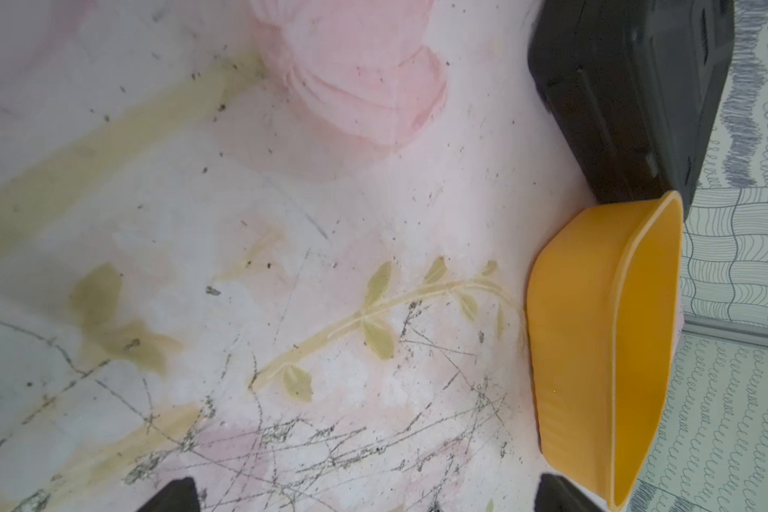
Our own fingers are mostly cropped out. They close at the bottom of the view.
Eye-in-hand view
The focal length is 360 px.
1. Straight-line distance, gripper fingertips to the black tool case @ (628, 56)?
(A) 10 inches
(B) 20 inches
A
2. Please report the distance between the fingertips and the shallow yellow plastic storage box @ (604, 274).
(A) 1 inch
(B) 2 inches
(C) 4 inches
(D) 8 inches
D
